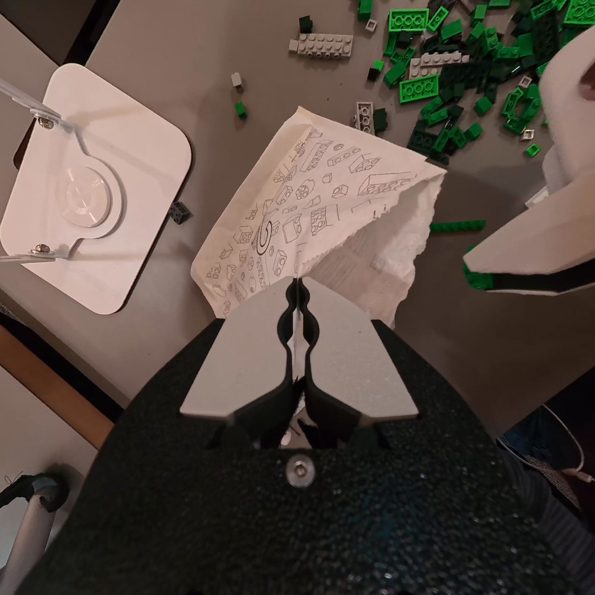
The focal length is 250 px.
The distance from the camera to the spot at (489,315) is 9.8 inches.
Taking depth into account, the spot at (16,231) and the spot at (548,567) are 18.1 inches apart.
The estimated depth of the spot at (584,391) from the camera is 9.7 inches.
